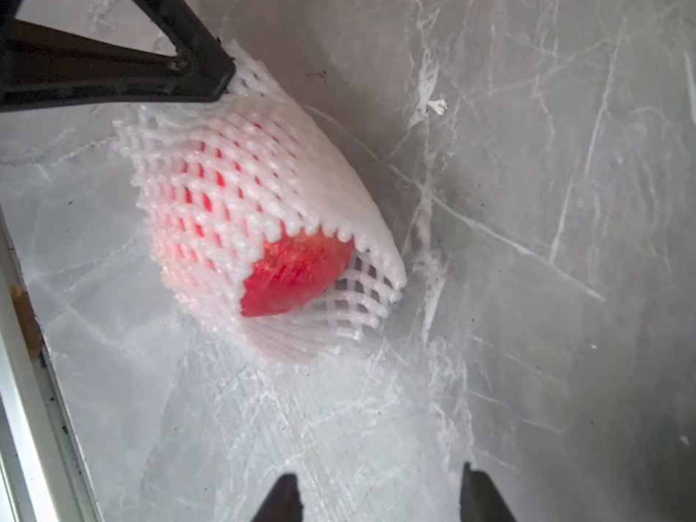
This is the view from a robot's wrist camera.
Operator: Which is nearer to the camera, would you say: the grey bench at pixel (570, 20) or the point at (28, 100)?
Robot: the point at (28, 100)
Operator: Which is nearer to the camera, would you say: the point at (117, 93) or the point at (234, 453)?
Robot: the point at (117, 93)
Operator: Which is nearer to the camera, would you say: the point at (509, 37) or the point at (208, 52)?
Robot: the point at (208, 52)
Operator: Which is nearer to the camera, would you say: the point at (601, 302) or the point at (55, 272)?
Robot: the point at (601, 302)
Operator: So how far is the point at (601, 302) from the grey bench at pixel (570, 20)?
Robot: ~0.103 m
